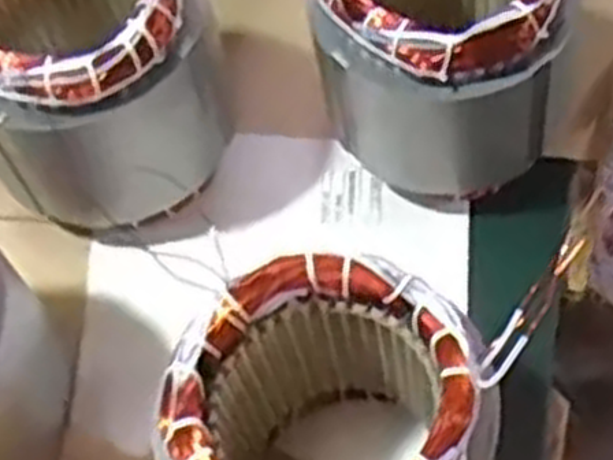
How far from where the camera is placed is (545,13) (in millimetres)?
574

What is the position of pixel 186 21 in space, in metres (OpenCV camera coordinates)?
(-0.067, -0.118, 0.627)

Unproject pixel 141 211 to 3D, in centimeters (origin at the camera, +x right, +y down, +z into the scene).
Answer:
(-10.3, -1.1, 70.0)

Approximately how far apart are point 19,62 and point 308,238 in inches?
8.10

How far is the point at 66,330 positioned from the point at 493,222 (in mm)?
277

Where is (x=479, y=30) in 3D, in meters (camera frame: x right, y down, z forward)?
(0.093, -0.107, 0.577)

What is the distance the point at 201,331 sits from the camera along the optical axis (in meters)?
0.496

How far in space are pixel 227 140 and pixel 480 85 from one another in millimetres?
194

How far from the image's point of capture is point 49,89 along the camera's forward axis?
59.1 cm

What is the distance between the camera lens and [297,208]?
713mm

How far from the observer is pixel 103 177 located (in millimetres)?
675

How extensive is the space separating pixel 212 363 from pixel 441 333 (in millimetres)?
109

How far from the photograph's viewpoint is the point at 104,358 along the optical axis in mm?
671

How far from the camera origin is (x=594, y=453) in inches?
52.26

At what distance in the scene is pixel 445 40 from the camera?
0.567 metres

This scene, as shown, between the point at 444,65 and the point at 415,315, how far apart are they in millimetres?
151

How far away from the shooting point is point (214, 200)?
2.339 feet
